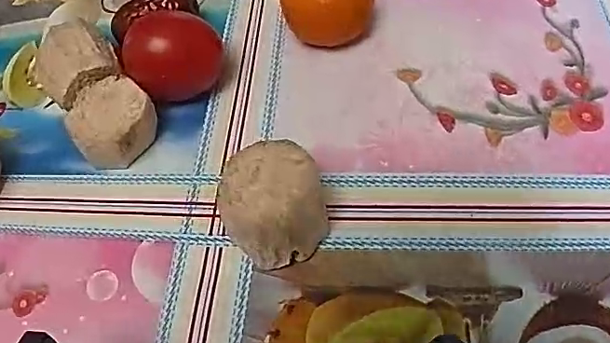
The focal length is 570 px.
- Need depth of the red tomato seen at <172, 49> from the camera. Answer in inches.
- Approximately 6.8 in.
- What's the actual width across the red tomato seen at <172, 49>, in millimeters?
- Approximately 33 mm.
